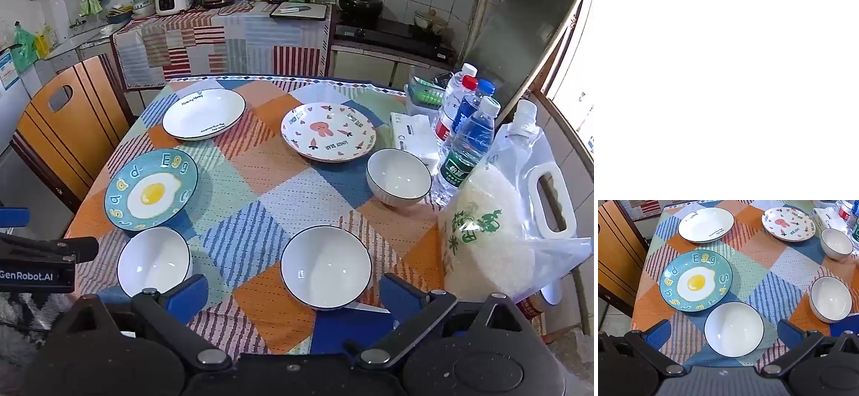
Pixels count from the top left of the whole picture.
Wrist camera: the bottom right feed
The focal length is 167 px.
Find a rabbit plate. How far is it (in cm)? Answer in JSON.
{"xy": [788, 224], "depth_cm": 55.7}
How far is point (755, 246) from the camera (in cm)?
51.7
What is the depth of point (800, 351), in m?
0.071
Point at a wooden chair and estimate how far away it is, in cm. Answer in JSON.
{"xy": [602, 251], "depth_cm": 52.6}
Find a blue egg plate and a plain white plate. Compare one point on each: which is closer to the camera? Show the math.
Blue egg plate: pixel (696, 283), depth ≈ 45.2 cm
Plain white plate: pixel (706, 225), depth ≈ 60.4 cm
Comparison: 45.2 < 60.4
Closer to the camera: blue egg plate
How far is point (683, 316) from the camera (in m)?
0.410
